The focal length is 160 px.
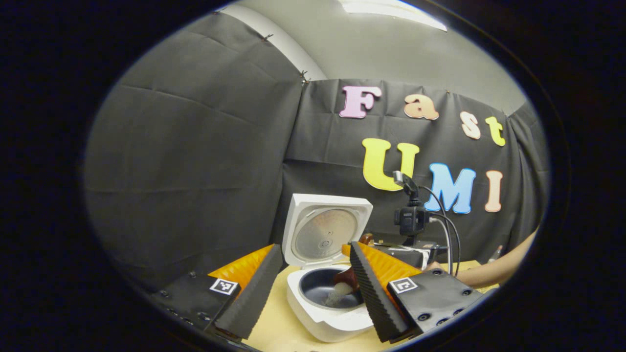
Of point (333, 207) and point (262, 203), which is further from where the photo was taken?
point (262, 203)

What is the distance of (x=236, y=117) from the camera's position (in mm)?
672

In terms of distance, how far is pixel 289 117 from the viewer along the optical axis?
1.051 m

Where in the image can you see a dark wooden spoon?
[346,277]

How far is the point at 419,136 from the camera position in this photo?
0.795 meters

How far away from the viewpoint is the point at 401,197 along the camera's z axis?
804 mm

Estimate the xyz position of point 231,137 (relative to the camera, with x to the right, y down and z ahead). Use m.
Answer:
(-0.415, -0.242, 0.674)

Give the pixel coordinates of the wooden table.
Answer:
[278, 327]

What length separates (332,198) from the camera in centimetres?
39.4

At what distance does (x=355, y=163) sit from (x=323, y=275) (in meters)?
0.730

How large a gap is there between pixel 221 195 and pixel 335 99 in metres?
1.069

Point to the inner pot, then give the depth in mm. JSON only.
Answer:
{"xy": [313, 289], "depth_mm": 406}

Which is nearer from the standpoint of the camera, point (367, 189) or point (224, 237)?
point (224, 237)

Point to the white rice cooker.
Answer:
(323, 313)

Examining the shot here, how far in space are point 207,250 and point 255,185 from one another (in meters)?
0.503

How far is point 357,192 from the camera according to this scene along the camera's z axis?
905 millimetres

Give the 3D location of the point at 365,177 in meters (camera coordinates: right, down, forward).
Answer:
(0.303, -0.018, 0.898)

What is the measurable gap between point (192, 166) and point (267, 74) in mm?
788

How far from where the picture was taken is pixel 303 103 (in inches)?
43.99

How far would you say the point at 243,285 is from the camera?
7.0 centimetres

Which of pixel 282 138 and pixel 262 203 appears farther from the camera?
pixel 282 138
